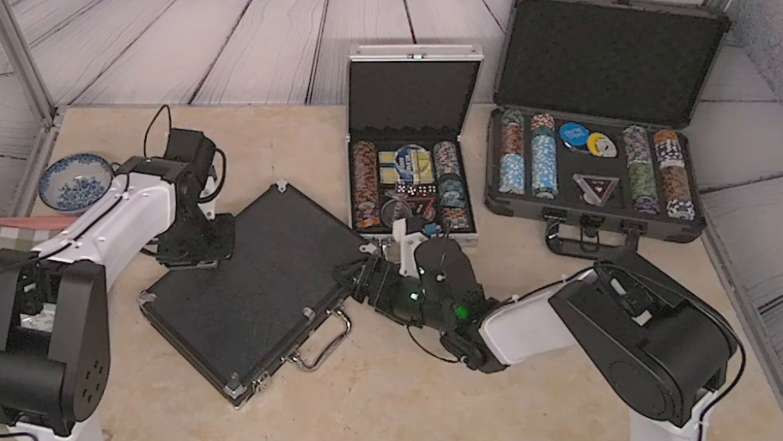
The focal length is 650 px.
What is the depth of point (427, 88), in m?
1.022
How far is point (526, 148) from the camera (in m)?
1.095
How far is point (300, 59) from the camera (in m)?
1.191
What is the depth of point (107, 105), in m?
1.255
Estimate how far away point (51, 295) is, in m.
0.537
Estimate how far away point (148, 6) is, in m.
1.101
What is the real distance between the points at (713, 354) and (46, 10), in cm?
105.6
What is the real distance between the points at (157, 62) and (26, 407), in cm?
79.1
